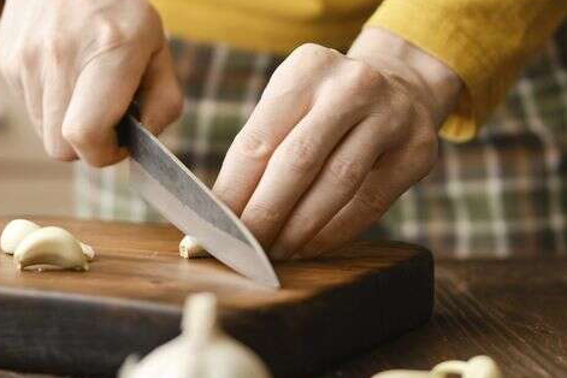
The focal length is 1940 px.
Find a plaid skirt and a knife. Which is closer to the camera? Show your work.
Plaid skirt: pixel (470, 182), depth ≈ 127.6 cm
Knife: pixel (190, 204), depth ≈ 95.4 cm
Comparison: 95.4 < 127.6
Answer: knife
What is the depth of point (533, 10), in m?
1.027
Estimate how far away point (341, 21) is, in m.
1.221
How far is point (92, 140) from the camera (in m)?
0.985
